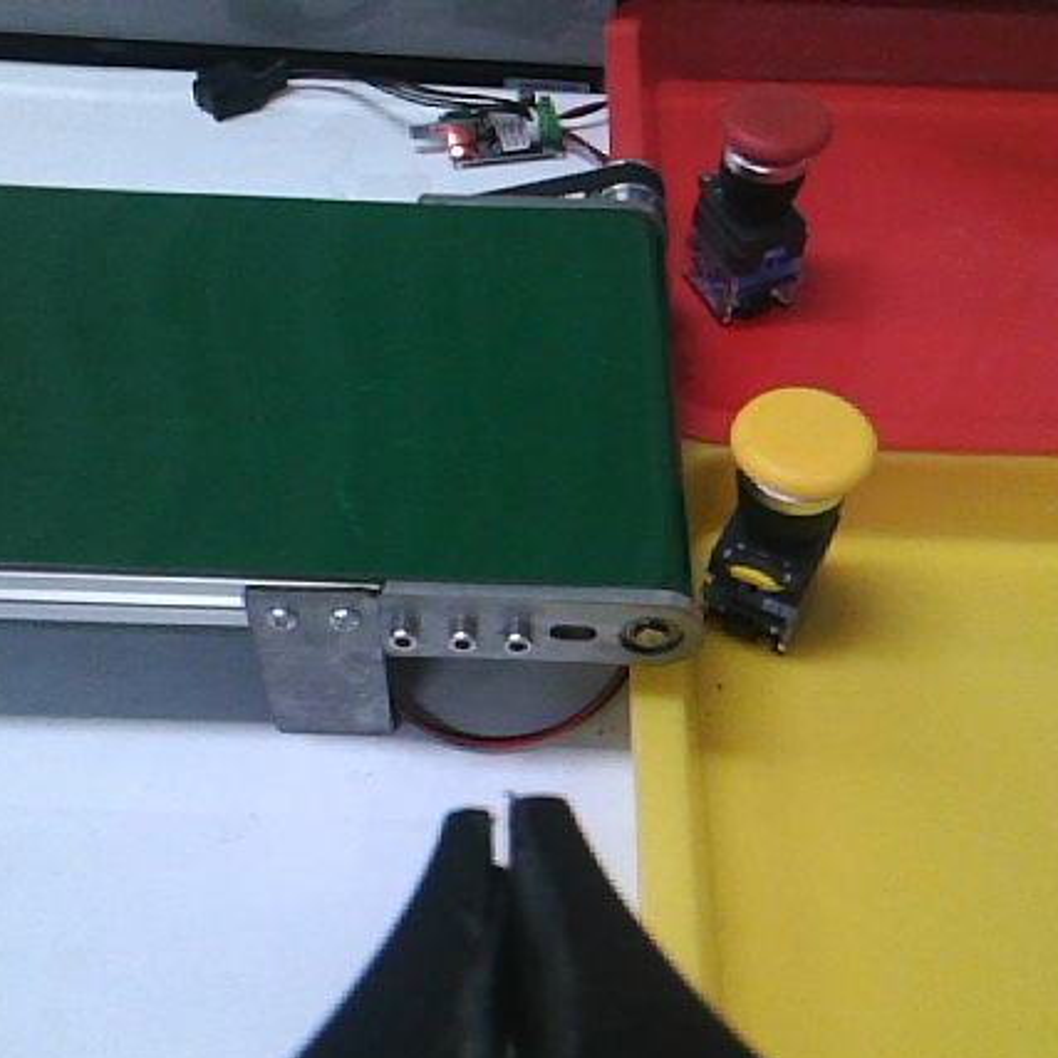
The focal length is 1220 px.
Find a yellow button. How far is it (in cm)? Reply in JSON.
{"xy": [804, 444], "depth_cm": 31.8}
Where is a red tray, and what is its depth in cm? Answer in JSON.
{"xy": [1051, 271], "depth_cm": 47.1}
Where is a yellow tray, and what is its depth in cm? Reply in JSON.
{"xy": [967, 843], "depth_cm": 33.4}
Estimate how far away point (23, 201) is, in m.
0.38
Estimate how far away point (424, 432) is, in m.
0.33
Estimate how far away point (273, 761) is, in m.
0.35
